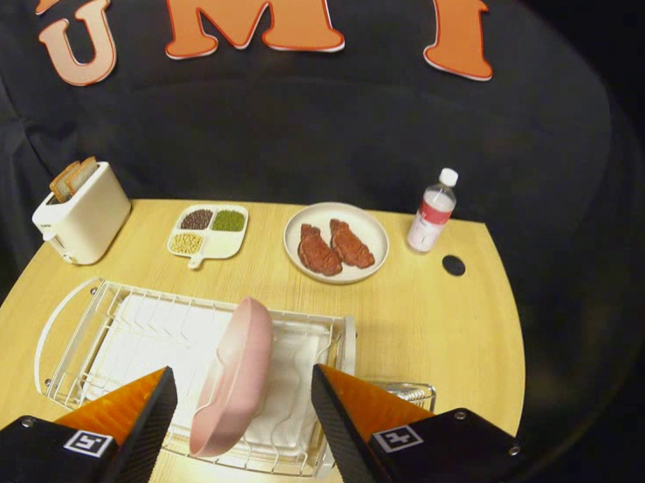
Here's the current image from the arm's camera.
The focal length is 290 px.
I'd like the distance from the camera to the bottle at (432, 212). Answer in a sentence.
The bottle at (432, 212) lies at roughly 472 millimetres from the camera.
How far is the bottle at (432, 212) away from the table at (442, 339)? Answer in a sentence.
The direct distance between the bottle at (432, 212) and the table at (442, 339) works out to 239 millimetres.
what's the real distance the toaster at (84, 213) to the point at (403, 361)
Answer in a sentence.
The actual distance between the toaster at (84, 213) and the point at (403, 361) is close to 628 millimetres.
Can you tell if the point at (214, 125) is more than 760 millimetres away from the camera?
no
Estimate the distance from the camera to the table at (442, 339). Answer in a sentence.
The camera's distance to the table at (442, 339) comes out to 418 millimetres.
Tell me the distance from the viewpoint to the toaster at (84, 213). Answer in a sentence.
The depth of the toaster at (84, 213) is 393 millimetres.
